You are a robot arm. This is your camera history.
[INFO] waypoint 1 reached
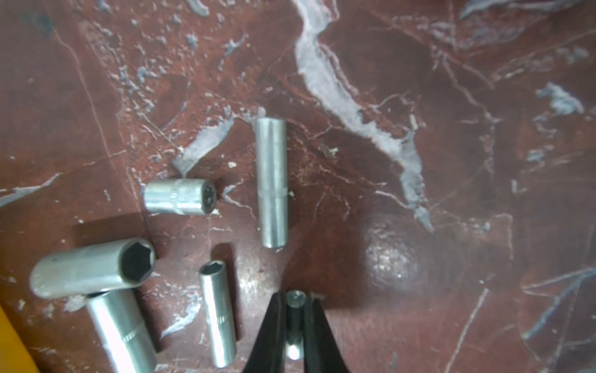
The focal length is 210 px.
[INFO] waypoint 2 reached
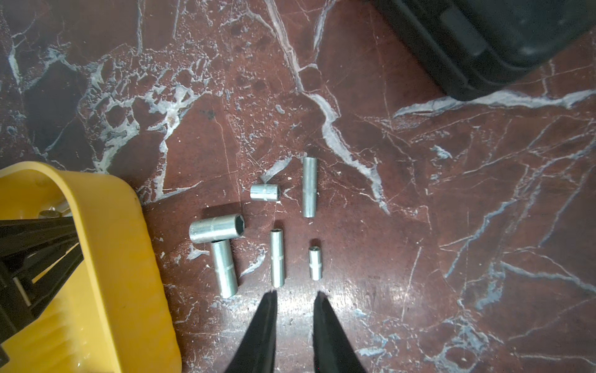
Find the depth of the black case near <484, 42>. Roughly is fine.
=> 0.11 meters
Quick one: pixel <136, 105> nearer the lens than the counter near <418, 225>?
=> No
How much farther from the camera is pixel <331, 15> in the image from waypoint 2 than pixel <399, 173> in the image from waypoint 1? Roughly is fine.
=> 0.09 meters
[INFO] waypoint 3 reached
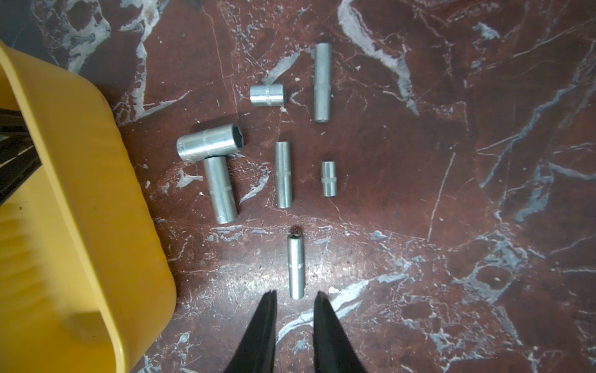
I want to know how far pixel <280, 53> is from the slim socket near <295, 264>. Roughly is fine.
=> 0.15 meters
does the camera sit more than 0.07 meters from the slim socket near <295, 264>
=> Yes
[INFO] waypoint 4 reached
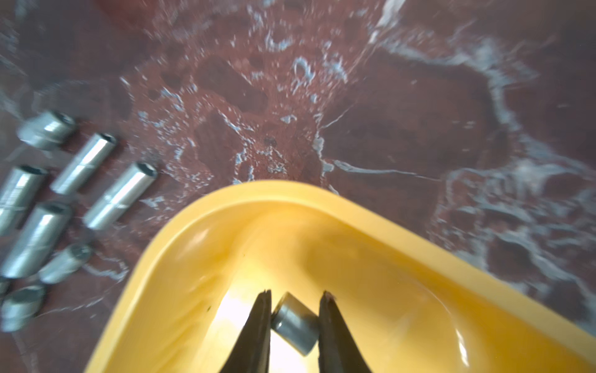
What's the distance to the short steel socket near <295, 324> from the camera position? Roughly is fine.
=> 0.09 meters
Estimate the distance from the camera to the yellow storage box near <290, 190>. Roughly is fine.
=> 0.06 meters
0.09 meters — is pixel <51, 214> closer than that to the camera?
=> No
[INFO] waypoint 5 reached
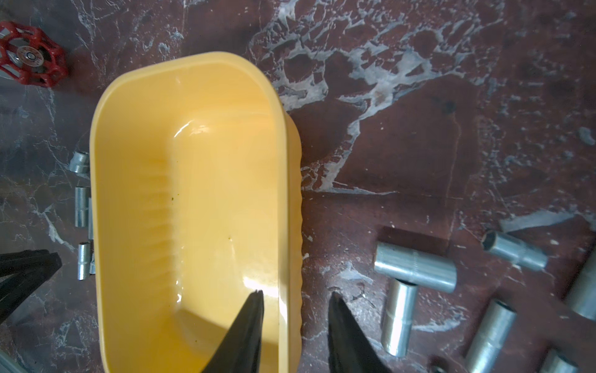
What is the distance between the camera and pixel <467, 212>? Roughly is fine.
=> 0.14 meters
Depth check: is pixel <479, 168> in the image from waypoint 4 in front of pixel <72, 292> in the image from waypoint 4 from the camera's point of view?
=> Yes
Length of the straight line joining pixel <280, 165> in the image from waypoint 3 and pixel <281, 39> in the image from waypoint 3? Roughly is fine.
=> 0.09 meters
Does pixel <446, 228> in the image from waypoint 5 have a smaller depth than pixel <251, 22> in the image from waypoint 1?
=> No
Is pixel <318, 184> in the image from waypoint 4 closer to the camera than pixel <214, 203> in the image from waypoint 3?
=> Yes
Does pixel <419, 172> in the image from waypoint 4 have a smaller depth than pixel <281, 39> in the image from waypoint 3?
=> Yes
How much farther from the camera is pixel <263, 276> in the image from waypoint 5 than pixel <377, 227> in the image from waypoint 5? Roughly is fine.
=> 0.03 meters
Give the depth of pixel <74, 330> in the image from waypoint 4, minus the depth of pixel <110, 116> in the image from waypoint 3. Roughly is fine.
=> -0.03 meters
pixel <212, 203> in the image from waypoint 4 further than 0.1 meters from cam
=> No
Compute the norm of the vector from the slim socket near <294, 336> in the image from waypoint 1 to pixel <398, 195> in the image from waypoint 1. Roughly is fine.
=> 0.07 meters
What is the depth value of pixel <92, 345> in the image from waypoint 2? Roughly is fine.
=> 0.24 meters
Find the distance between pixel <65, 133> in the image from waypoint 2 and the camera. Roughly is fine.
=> 0.24 meters
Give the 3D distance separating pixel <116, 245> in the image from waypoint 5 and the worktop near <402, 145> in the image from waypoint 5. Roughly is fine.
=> 0.24 meters
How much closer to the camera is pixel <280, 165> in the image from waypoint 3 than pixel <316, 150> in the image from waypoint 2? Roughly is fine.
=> 0.03 meters
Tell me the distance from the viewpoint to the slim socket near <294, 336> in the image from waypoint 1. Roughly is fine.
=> 0.09 meters
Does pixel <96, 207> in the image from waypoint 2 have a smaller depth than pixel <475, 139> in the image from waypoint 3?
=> No
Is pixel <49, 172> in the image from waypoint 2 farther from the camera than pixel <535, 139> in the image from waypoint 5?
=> Yes
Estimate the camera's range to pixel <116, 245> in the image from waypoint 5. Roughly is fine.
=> 0.17 meters
